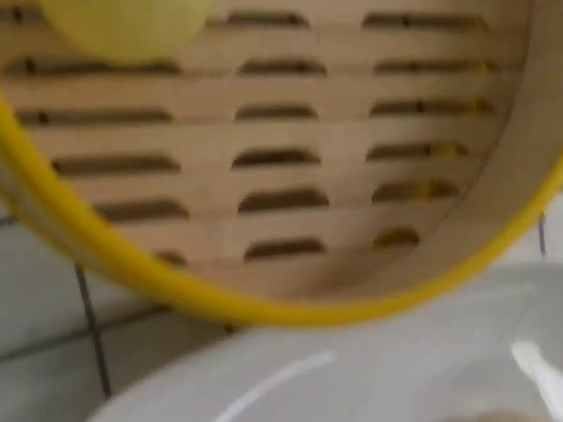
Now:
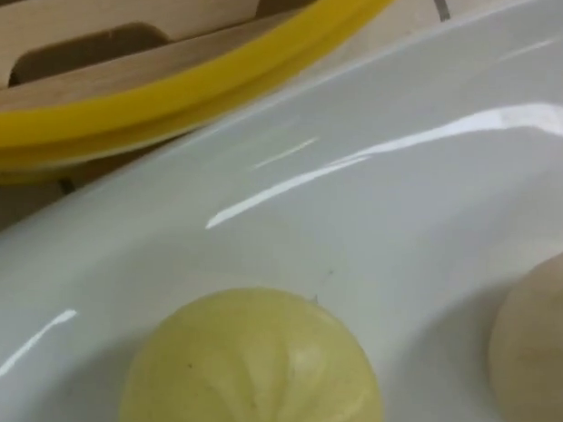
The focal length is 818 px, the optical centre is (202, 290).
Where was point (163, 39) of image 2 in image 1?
[323, 248]
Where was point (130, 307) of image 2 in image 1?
[254, 401]
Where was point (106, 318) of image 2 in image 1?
[239, 405]
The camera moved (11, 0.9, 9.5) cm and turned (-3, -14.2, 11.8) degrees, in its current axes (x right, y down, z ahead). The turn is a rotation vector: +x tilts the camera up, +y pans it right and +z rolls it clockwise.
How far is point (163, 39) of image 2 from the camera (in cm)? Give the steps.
Same point in image 1: (323, 248)
Lens distortion: small
With the camera's turn undone = (323, 248) rotated by (3, 14.2, -11.8) degrees = (525, 153)
Shift in x = 525 - 163 = 362 px
Pixels from centre = 525 - 202 = 323 px
Depth = (focal length * move right - pixels from centre * move ahead) / shift = (818 * 11 - 323 * 9.5) / 362 = (8998 - 3068.5) / 362 = 5929.5 / 362 = 16.4 cm
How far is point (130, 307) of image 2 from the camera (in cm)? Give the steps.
Same point in image 1: (254, 401)
Lens distortion: small
With the camera's turn undone = (254, 401) rotated by (3, 14.2, -11.8) degrees = (482, 327)
Shift in x = 482 - 130 = 352 px
Pixels from centre = 482 - 202 = 280 px
Depth = (focal length * move right - pixels from centre * move ahead) / shift = (818 * 11 - 280 * 9.5) / 352 = (8998 - 2660) / 352 = 6338 / 352 = 18.0 cm
